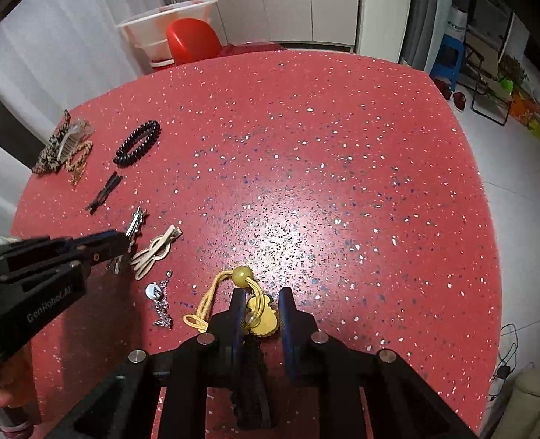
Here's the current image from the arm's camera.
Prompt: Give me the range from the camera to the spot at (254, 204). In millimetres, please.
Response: 173

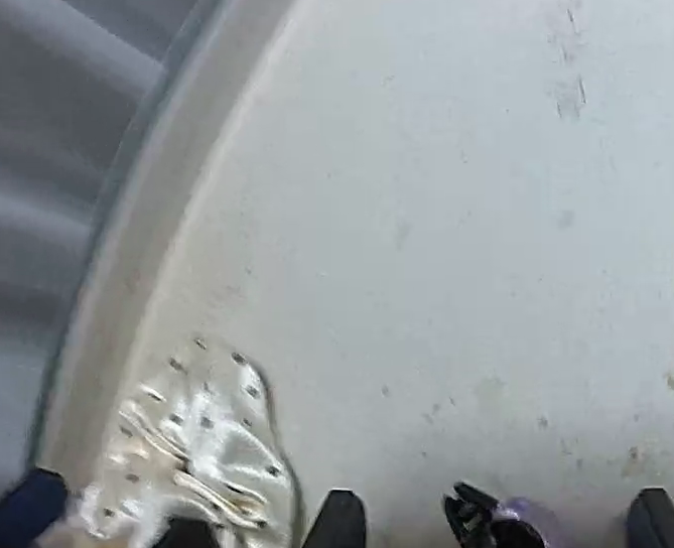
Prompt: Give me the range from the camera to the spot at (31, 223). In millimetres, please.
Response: 373

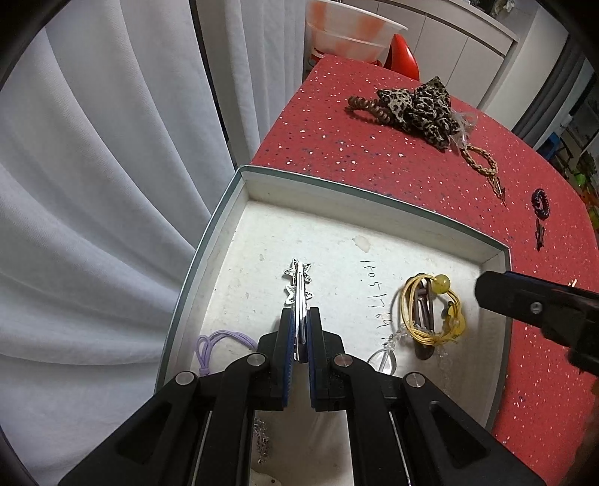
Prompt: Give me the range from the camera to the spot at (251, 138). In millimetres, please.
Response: 521

